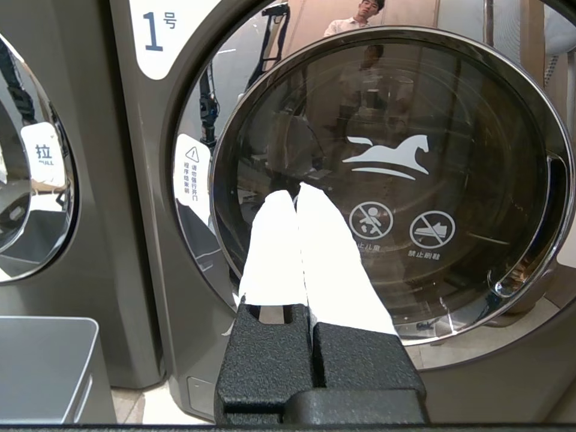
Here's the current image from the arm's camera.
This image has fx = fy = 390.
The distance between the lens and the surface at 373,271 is 0.532 m.
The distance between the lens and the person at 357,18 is 0.387 m.
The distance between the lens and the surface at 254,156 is 0.480 m.
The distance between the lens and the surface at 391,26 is 0.386 m.
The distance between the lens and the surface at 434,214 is 0.480 m.
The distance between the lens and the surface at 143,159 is 0.524 m.
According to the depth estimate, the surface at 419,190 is 0.469 m from the camera.
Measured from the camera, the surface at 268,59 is 0.419 m away.
